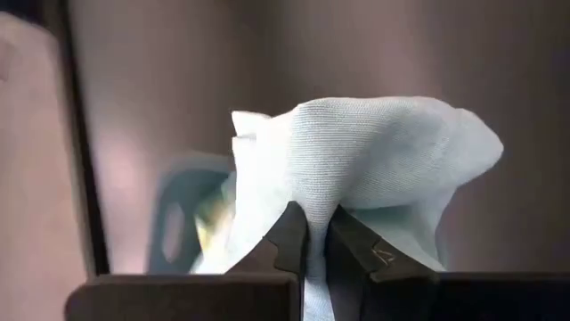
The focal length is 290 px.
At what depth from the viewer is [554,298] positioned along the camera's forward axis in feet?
0.116

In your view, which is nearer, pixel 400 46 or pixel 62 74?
pixel 400 46

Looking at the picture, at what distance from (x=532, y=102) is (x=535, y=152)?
52 mm

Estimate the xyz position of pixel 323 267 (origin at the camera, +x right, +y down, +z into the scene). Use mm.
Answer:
(12, 35, 97)

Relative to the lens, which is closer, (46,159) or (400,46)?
(400,46)

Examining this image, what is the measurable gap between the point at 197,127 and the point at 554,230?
1.472 feet

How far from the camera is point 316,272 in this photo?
0.320 ft

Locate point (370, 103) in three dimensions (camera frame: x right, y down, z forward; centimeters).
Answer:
(2.8, -2.0, 9.5)

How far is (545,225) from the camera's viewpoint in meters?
0.295

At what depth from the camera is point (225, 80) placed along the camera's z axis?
41.5cm

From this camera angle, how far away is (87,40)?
1.665 ft

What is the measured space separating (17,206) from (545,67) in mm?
858

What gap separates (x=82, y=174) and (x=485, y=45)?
2.027 ft

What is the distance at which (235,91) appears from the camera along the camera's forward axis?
16.15 inches

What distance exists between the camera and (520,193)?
0.991ft

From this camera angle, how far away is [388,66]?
0.343 metres

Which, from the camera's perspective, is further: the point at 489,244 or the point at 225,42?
the point at 225,42

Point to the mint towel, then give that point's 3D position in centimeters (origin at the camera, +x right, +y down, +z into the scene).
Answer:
[313,207], at (0.9, 1.5, 9.7)
